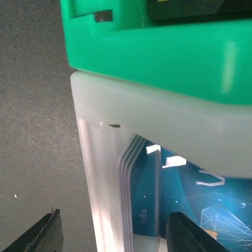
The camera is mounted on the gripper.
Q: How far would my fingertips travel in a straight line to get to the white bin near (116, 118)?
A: Approximately 2.0 inches
